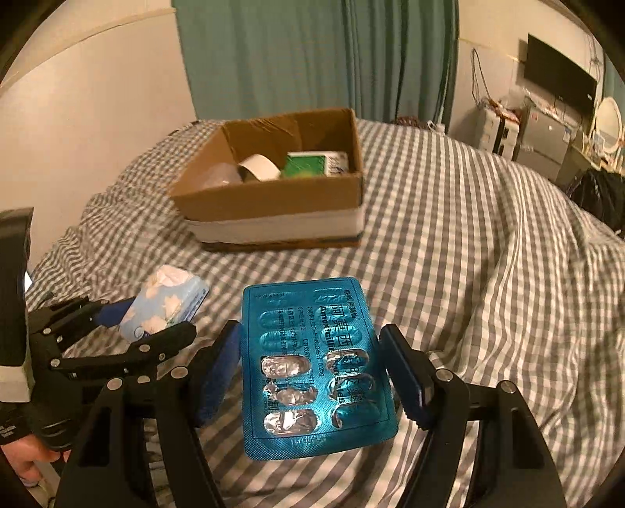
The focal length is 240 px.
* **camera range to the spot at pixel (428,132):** 430 mm
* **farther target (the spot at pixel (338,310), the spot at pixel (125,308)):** the spot at pixel (125,308)
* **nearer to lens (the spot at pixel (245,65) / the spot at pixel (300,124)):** the spot at pixel (300,124)
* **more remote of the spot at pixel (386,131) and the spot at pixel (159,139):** the spot at pixel (159,139)
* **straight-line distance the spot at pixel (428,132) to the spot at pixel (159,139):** 758 mm
